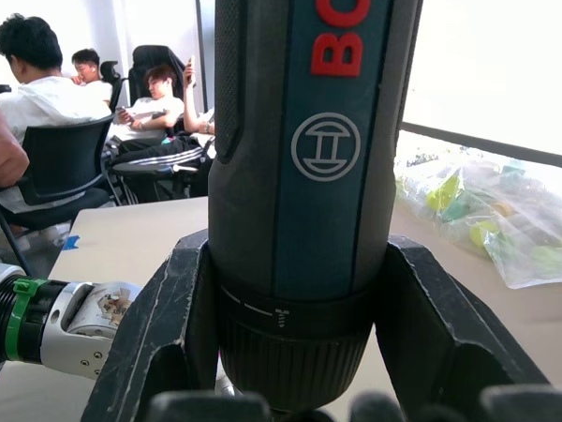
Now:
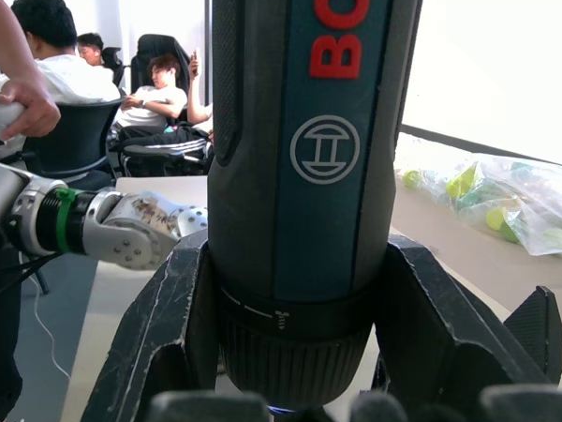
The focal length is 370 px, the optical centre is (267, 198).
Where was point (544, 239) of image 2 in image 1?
[527, 263]
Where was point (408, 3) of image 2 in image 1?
on the gripper
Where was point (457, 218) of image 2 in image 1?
[439, 235]
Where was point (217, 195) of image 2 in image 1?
on the gripper
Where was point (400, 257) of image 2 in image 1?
on the gripper
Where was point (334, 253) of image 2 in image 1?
on the gripper
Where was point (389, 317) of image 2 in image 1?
on the gripper
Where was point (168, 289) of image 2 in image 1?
on the gripper
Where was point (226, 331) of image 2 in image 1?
on the gripper
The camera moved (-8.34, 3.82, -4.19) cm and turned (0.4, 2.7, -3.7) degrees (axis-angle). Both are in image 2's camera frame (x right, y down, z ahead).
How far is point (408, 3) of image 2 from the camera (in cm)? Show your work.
In image 1: it moves with the camera, so can't triangulate
Depth by eye ≈ 5.7 cm
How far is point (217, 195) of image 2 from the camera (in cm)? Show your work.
In image 1: it moves with the camera, so can't triangulate
Depth by eye ≈ 7.0 cm
